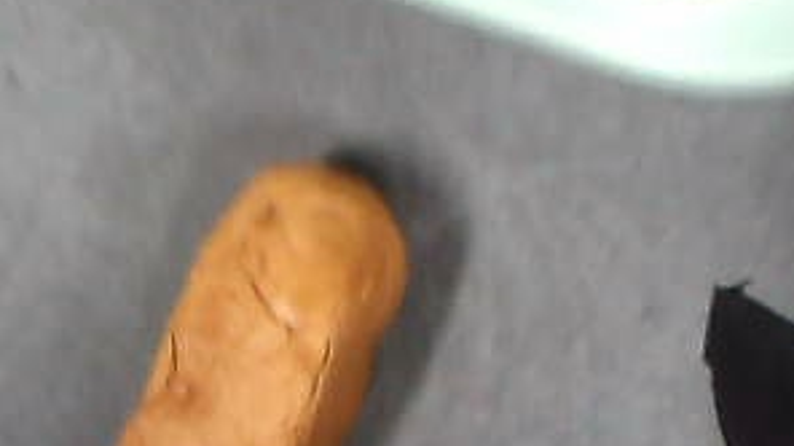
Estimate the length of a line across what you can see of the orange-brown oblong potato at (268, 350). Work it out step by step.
Real size ≈ 5.0 cm
Opposite edges: (172, 312), (366, 390)
Size in pixels = √((366 − 172)² + (390 − 312)²) = 209 px
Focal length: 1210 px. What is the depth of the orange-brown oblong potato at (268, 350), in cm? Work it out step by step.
Distance from the camera = focal length × real size ÷ size in pixels = 1210 × 5.0 ÷ 209 = 28.9 cm
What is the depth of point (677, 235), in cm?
29.7
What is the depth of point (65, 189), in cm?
36.3
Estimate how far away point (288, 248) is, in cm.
28.8
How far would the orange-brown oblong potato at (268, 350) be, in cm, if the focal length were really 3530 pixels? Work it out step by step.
Distance from the camera = focal length × real size ÷ size in pixels = 3530 × 5.0 ÷ 209 = 84.4 cm
